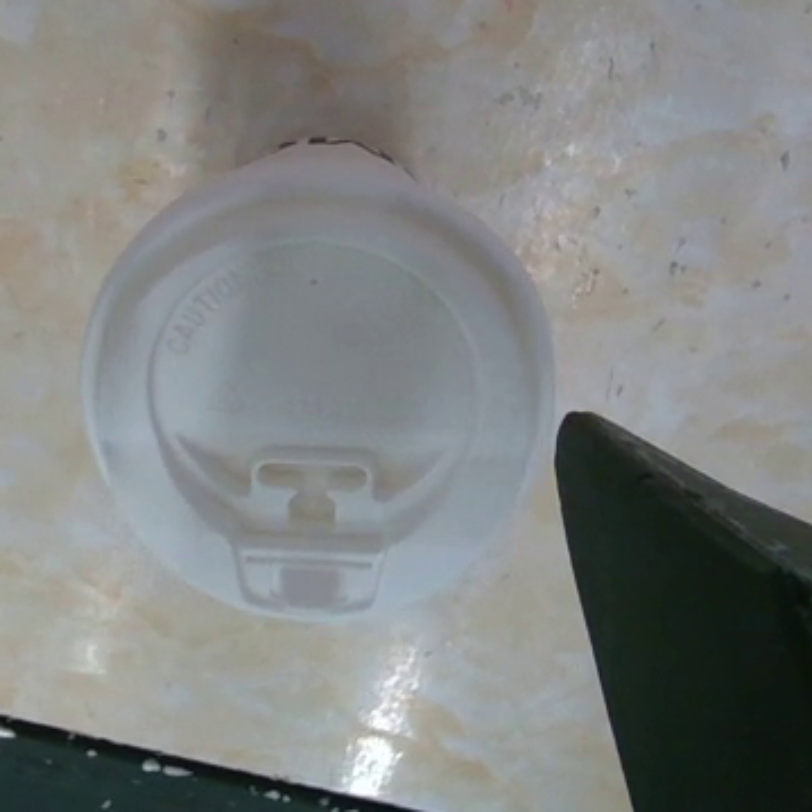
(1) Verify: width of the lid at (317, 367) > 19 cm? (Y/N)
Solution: N
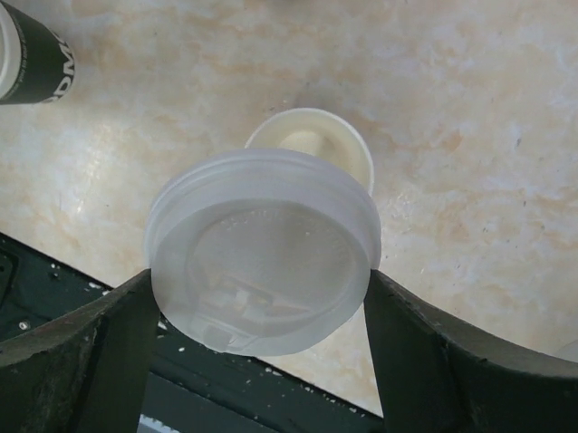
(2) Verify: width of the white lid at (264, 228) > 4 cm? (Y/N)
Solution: Y
